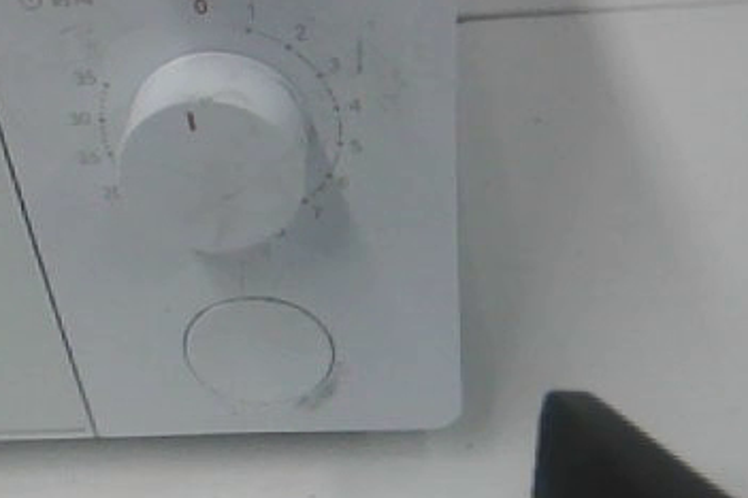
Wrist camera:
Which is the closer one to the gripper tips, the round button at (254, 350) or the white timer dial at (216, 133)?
the white timer dial
